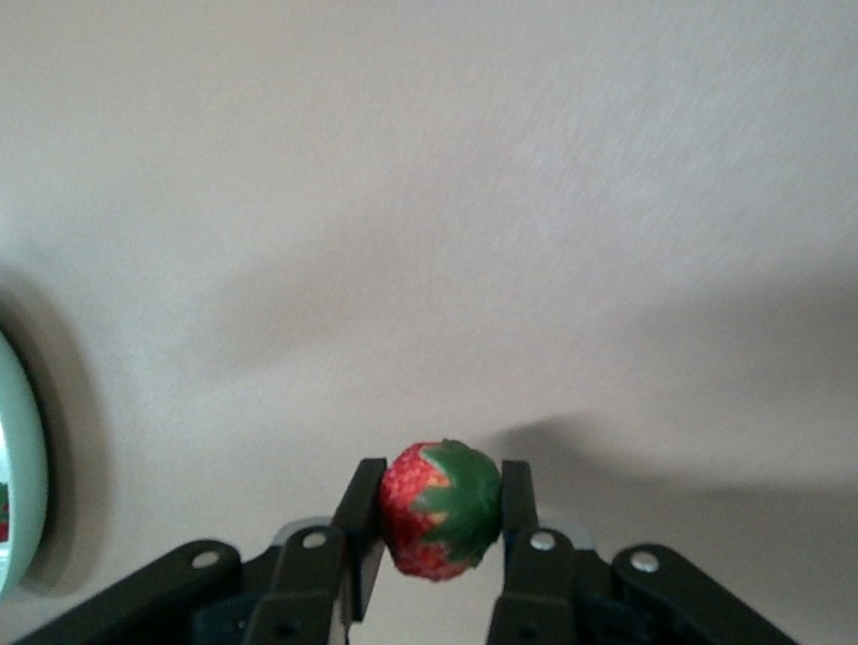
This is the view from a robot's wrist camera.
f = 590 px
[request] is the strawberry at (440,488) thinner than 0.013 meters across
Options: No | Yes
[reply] No
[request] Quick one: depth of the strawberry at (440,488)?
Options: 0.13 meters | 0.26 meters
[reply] 0.13 meters
